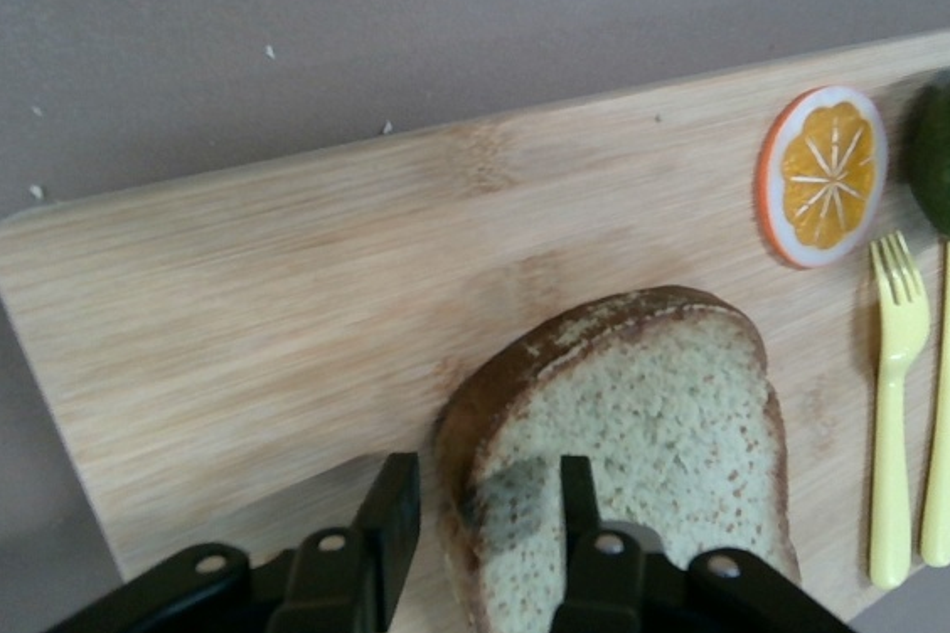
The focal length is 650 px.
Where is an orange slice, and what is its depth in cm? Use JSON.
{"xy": [822, 170], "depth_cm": 20.5}
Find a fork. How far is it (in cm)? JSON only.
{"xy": [905, 303], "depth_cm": 22.9}
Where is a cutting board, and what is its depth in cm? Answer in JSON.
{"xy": [241, 334], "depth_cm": 14.0}
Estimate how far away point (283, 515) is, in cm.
15.3
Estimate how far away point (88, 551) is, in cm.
14.8
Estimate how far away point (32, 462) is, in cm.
13.9
